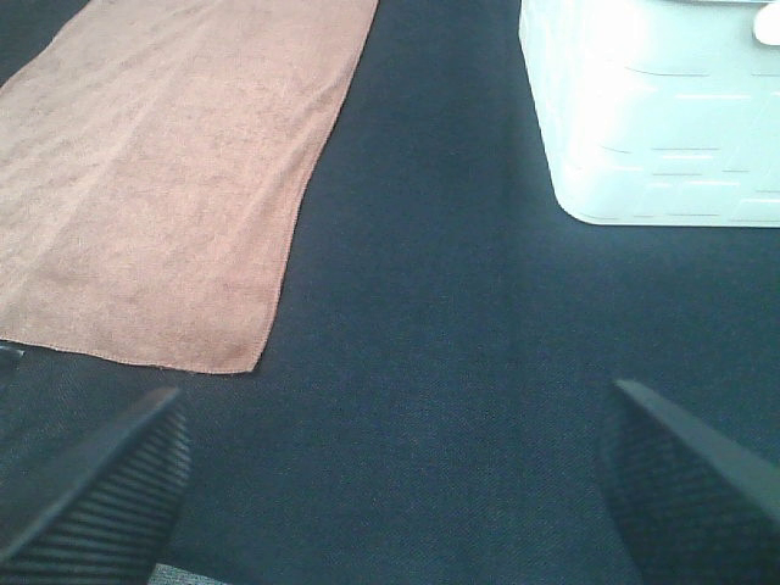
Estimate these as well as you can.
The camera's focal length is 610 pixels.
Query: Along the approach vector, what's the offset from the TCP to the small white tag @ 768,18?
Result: 188mm
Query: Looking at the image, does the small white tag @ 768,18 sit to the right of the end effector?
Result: yes
